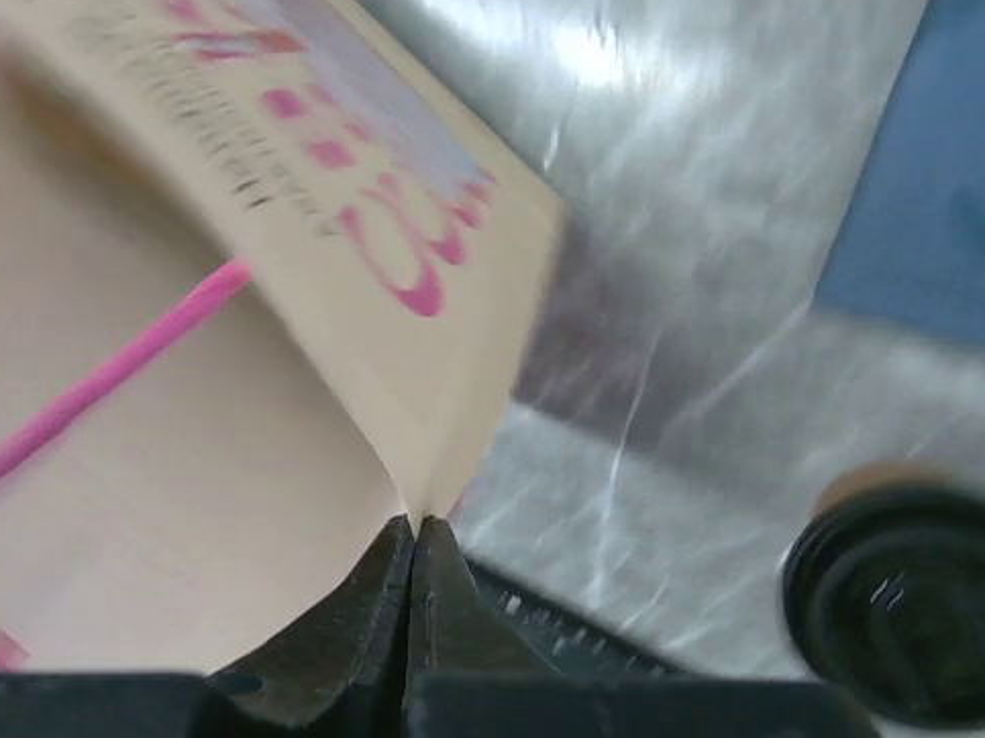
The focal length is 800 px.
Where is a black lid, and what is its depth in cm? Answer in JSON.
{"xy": [930, 606], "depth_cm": 25.8}
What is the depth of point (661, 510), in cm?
38.7
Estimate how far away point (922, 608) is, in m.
0.259
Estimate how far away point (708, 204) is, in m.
0.348
